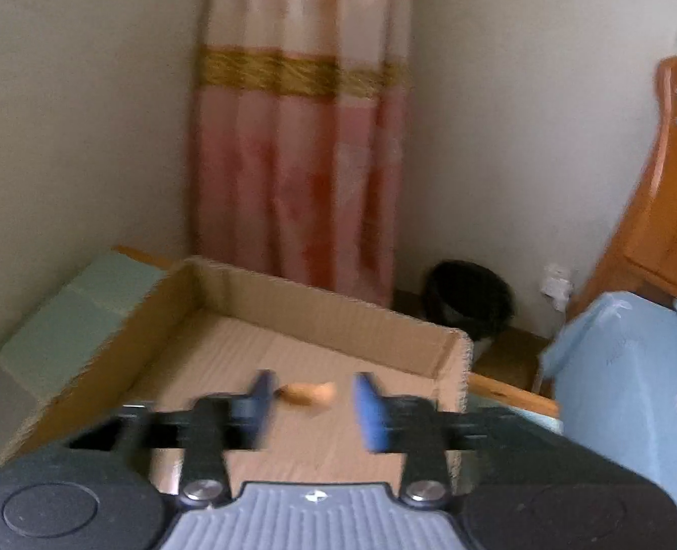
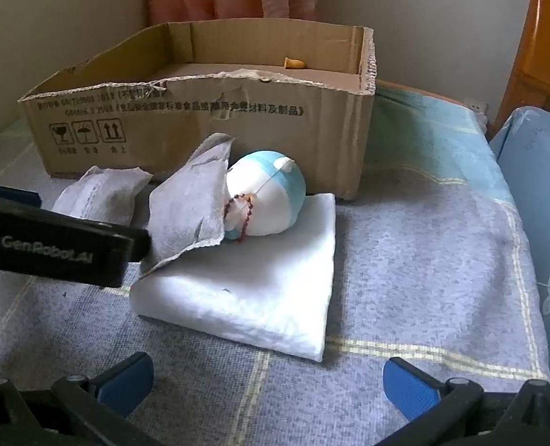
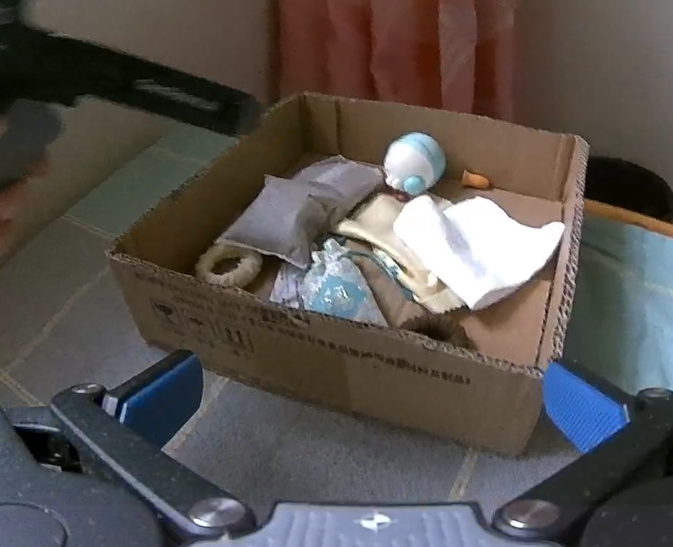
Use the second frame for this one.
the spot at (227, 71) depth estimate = 397 millimetres.
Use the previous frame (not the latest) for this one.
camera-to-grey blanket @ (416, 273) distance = 191 millimetres.
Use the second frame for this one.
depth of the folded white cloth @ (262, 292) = 172 millimetres.
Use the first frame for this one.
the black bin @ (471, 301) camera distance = 1039 millimetres.
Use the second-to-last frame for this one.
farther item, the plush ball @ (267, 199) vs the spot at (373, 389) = The plush ball @ (267, 199).
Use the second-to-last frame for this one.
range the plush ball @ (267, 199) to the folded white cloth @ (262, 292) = 47 millimetres.
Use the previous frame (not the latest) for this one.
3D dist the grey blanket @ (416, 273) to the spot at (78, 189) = 214 millimetres.
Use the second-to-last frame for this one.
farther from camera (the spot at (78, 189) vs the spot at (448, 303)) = The spot at (78, 189).
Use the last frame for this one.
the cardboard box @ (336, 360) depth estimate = 266 millimetres.
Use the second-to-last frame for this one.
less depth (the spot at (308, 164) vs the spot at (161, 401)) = The spot at (161, 401).
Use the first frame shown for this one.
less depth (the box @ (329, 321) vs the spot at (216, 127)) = The box @ (329, 321).
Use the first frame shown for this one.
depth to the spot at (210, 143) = 588 millimetres.
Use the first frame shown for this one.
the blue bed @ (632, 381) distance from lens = 540 millimetres.
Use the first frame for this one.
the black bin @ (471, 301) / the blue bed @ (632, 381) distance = 548 millimetres.
